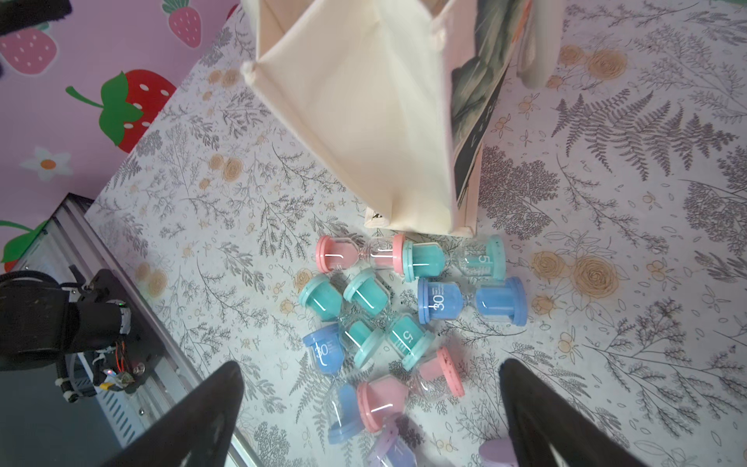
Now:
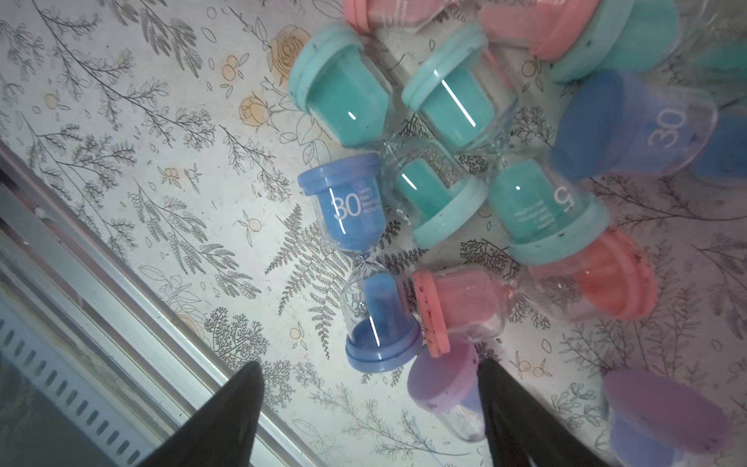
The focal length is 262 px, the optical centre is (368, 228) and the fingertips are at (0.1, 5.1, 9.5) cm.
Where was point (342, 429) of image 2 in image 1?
out of view
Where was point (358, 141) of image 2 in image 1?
[328, 318]
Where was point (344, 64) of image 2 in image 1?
[320, 289]
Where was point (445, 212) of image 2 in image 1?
[363, 347]
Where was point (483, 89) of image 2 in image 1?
[381, 288]
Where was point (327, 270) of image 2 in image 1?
[321, 389]
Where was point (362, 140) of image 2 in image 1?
[330, 318]
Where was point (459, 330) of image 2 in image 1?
[377, 412]
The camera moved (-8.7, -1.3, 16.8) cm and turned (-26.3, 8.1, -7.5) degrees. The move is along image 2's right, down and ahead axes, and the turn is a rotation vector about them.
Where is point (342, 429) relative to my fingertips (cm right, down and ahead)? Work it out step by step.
Match in image 1: out of view, so can't triangulate
Depth ≈ 18.8 cm
Right of the camera ≈ -1.9 cm
Down from the camera ≈ 13.5 cm
From the fingertips = (right, down, depth) - fingertips = (-1.9, 13.5, 18.8) - (0.1, 5.1, 9.5) = (-2.0, 8.4, 9.3) cm
Between the fingers? no
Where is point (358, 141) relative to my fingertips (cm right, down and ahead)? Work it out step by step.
Match in image 1: (328, 318)
Lens distortion: small
Corrected for the turn = (328, 318) rotated by (26.3, -8.1, 7.5) degrees = (288, 187)
Parallax in x = 288 - 358 = -70 px
Pixels from centre = 288 - 368 = -80 px
Depth = (focal length × move right - pixels from centre × move ahead) / parallax = (262 × (-8.7) - (-80) × 16.8) / (-70) = (-2279.4 - (-1344)) / (-70) = -935.4 / (-70) = 13.4 cm
Right of the camera ≈ -0.5 cm
Down from the camera ≈ -4.2 cm
From the fingertips = (right, down, depth) - fingertips = (-0.5, -4.2, 13.4) - (0.1, 5.1, 9.5) = (-0.6, -9.3, 3.9) cm
Between the fingers? no
